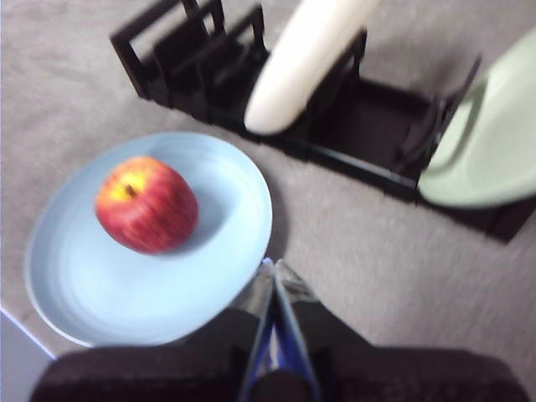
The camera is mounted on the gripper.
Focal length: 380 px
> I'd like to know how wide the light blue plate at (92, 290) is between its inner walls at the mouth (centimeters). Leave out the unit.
18.9
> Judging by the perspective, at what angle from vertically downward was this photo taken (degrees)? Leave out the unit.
34
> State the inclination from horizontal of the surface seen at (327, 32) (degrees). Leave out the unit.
83
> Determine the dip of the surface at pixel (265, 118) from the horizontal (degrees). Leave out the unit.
71
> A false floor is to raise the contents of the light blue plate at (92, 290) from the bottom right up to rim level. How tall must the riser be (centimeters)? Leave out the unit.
2.1
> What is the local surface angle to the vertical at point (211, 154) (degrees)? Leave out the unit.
44
